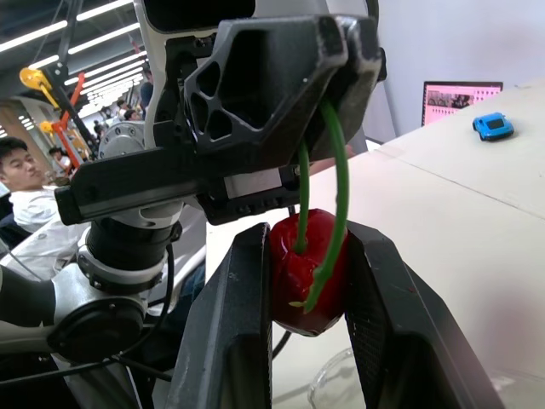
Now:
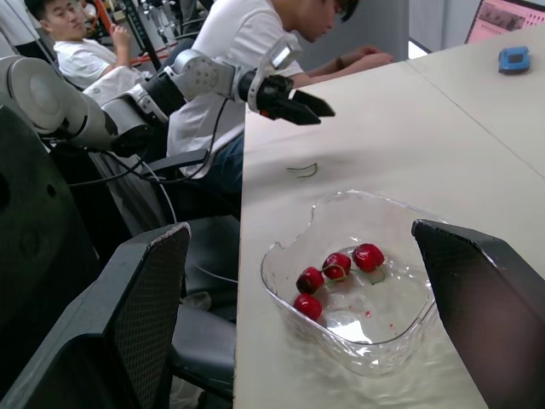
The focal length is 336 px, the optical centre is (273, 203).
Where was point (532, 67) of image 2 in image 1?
[517, 130]
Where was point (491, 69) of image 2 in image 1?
[470, 140]
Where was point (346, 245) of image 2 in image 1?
out of view
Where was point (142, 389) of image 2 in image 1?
on the gripper
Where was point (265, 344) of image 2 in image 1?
out of view
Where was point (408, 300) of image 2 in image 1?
out of view
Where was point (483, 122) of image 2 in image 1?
[498, 196]
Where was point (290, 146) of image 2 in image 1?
hidden
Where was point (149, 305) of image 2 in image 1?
on the gripper
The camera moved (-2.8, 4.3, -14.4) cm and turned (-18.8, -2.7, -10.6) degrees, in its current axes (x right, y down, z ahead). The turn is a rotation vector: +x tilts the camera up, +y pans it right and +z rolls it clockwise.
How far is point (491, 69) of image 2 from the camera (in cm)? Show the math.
Match in image 1: (470, 140)
Lens distortion: small
With the camera's turn undone = (470, 140) rotated by (18.8, 2.7, 10.6) degrees = (536, 57)
Parallax in x = 536 - 491 = 45 px
Pixels from centre = 536 - 273 = 263 px
Depth = (focal length * move right - pixels from centre * move ahead) / parallax = (336 * (-2.8) - 263 * (-14.4)) / 45 = (-940.8 - (-3787.2)) / 45 = 2846.4 / 45 = 63.3 cm
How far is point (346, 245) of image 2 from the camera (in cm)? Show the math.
Match in image 1: out of view, so can't triangulate
Depth: about 38.4 cm
